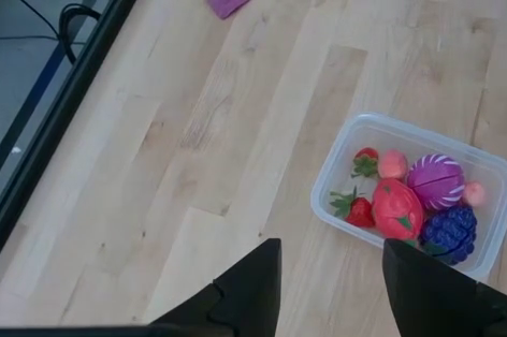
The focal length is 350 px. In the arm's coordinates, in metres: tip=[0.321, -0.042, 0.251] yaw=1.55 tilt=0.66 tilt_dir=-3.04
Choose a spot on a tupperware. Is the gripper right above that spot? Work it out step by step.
Tupperware: pixel (494, 176)
Spot straight below the gripper: (337, 290)
Error right in the image ≈ 0.155 m
Error up in the image ≈ 0.104 m
Image right, in the arm's axes = (cos(yaw), sin(yaw)) = (cos(1.55), sin(1.55)) = (0.021, 1.000)
Image up, in the arm's axes = (-sin(yaw), cos(yaw)) = (-1.000, 0.021)
Move = error right × image right + error up × image up = 0.155 × (0.021, 1.000) + 0.104 × (-1.000, 0.021) = (-0.101, 0.157) m
New position = tip + move = (0.321, -0.042) + (-0.101, 0.157) = (0.220, 0.115) m
Length of the move = √((-0.101)² + 0.157²) = 0.187 m
Lined up (within 0.02 m)? 0.187 ≥ 0.02, so no
